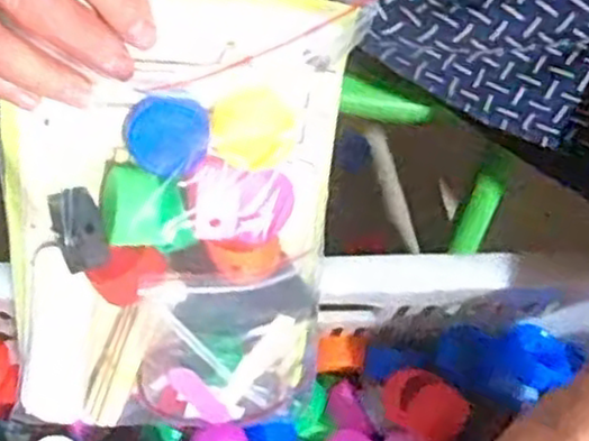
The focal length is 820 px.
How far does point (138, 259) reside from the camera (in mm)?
332

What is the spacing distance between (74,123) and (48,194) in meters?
0.034

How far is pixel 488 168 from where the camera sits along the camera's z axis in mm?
618

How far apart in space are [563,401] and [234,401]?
0.142m

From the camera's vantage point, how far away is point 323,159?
1.150ft

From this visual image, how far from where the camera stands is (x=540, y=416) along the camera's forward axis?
34.0 cm

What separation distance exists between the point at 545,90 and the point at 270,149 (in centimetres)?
13.0

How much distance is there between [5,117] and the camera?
318 mm

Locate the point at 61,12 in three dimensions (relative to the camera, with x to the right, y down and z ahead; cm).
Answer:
(-8.1, -7.2, 27.5)

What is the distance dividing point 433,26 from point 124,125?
0.128 meters

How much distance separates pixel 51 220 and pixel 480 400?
25.0 centimetres

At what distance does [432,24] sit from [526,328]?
20.4cm

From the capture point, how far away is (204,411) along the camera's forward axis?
0.394 meters

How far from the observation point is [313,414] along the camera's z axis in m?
0.474

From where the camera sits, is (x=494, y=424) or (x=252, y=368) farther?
(x=494, y=424)

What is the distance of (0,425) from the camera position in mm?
448

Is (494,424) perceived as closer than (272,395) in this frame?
No

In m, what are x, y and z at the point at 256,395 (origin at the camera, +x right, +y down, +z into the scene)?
(-0.019, 0.082, 0.392)

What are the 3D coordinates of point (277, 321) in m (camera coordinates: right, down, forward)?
(-0.009, 0.045, 0.371)

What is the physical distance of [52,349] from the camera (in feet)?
1.245
